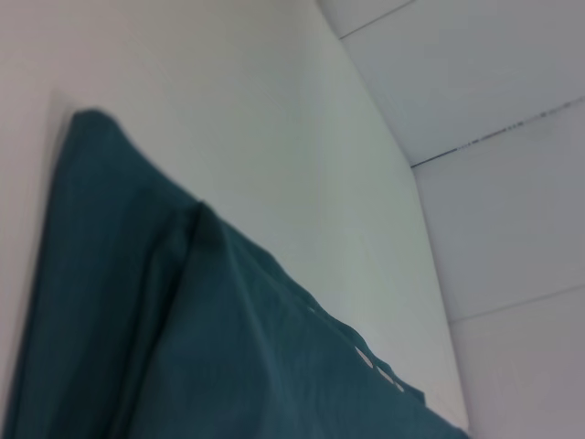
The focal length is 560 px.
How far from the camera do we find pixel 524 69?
3.474 feet

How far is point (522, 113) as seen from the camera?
1.137 m

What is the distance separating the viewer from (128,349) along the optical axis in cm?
24.6

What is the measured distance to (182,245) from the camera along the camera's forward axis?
0.287m

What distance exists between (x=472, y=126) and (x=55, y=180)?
104.5 cm

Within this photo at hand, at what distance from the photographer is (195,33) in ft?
1.459

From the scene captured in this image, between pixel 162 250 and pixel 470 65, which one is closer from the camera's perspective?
pixel 162 250

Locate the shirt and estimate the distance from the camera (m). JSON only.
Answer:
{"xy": [183, 338], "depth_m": 0.254}

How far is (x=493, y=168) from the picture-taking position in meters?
1.139

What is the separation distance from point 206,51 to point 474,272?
76.9 cm

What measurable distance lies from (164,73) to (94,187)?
0.464 feet

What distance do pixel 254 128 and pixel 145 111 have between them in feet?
0.526

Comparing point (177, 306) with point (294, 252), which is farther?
point (294, 252)

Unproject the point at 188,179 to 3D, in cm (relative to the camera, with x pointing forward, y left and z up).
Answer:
(35.4, 6.2, 2.8)

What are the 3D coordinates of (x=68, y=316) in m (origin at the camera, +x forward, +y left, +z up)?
(0.226, 0.088, -0.038)

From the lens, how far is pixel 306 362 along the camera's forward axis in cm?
40.2

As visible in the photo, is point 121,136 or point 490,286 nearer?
point 121,136

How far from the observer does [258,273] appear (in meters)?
0.386
